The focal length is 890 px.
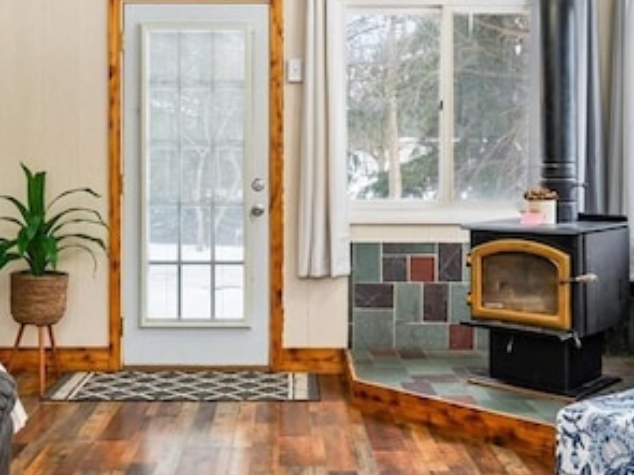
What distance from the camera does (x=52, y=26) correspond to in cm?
492

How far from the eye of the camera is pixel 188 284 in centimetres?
502

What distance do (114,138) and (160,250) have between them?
67 centimetres

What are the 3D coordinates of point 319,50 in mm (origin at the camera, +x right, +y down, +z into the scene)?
(9, -1021, 4863)

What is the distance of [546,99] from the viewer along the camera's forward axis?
163 inches

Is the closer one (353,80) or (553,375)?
(553,375)

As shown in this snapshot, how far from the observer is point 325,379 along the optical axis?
4929mm

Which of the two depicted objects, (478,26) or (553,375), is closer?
(553,375)

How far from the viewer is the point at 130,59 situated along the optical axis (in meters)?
4.94

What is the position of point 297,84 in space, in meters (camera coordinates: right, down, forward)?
(-0.11, -0.85, 4.96)

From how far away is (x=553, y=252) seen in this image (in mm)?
3871

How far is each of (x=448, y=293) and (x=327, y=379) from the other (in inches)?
32.7

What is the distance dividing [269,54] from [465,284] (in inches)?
66.3

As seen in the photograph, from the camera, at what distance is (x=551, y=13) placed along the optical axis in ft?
13.5

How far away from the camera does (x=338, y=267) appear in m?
4.94

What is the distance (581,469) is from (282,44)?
10.0 ft

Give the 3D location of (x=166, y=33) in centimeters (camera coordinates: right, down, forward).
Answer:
(-84, -114, 495)

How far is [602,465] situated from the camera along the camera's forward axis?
101 inches

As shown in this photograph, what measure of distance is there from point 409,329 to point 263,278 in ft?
2.86

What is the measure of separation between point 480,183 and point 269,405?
1771 mm
